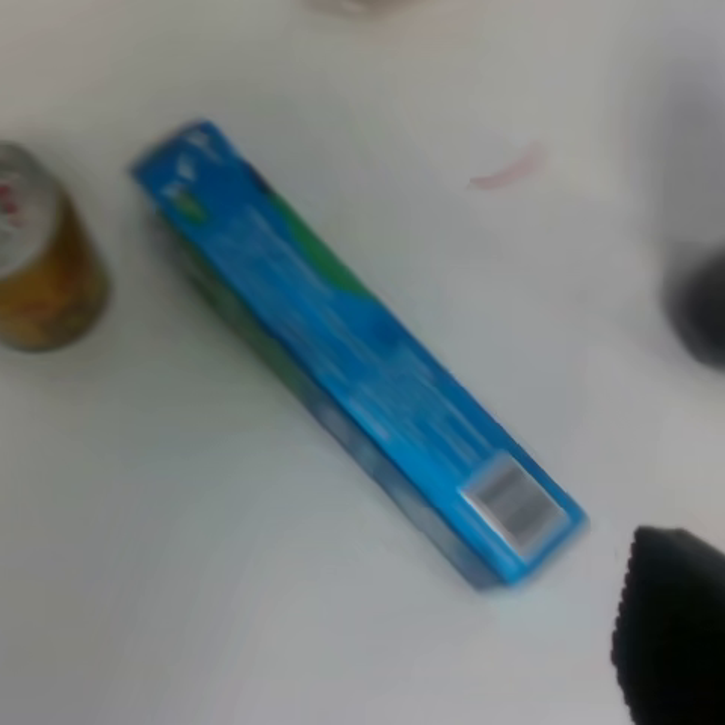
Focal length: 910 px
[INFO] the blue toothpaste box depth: 37cm
